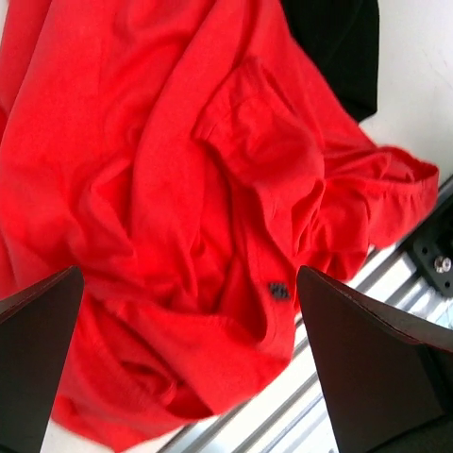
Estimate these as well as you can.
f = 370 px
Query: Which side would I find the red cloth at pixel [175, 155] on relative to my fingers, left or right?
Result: That's left.
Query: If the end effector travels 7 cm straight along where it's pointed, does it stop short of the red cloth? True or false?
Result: true
